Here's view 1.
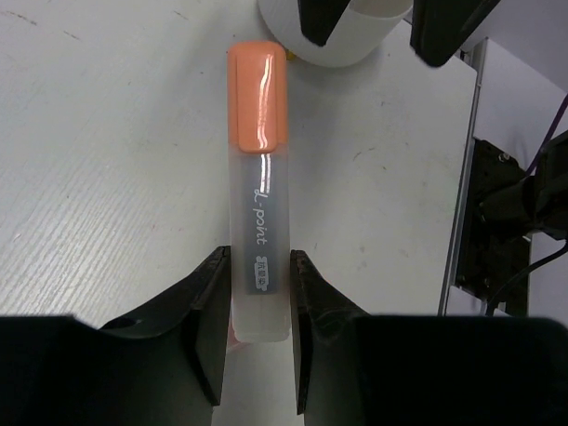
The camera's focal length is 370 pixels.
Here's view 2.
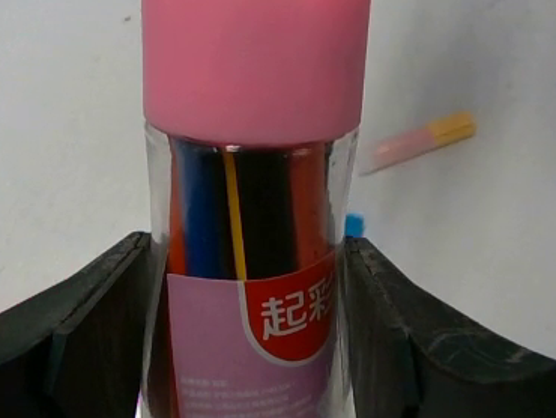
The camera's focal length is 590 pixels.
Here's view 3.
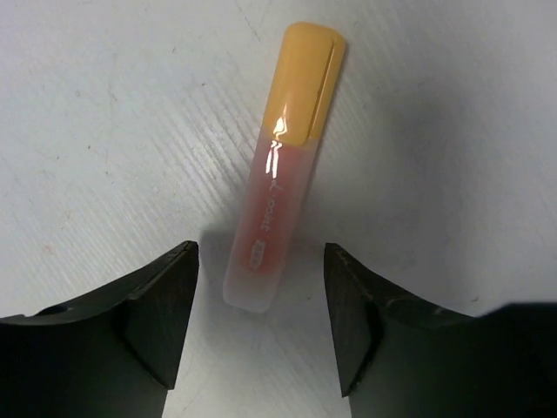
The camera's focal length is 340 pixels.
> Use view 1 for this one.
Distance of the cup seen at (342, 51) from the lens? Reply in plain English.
The camera's distance to the cup seen at (342, 51) comes out to 14.5 inches.
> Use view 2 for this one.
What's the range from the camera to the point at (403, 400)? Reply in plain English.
From where the picture was taken, the point at (403, 400) is about 2.9 inches away.
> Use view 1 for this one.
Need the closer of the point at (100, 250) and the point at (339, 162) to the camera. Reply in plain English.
In the comparison between the point at (100, 250) and the point at (339, 162), the closer to the camera is the point at (100, 250).
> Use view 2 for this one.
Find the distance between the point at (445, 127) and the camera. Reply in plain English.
The point at (445, 127) lies at roughly 20.5 inches from the camera.
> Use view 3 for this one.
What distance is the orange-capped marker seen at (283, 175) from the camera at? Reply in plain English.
The distance between the lens and the orange-capped marker seen at (283, 175) is 5.4 inches.
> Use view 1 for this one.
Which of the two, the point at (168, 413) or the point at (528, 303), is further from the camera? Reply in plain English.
Between the point at (168, 413) and the point at (528, 303), the greater distance from the camera belongs to the point at (528, 303).
